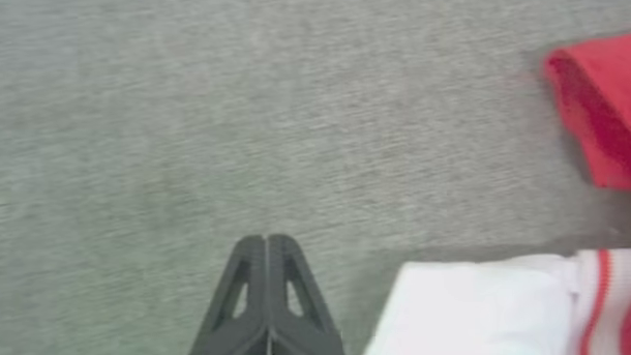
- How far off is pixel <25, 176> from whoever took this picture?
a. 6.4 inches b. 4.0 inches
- a
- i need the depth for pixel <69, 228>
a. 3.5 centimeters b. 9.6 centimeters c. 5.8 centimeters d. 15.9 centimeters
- d
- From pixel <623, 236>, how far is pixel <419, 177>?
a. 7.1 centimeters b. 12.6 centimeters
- a
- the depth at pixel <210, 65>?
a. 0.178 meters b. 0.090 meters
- a
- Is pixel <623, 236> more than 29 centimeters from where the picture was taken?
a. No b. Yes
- a
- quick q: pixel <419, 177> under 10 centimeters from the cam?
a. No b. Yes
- a
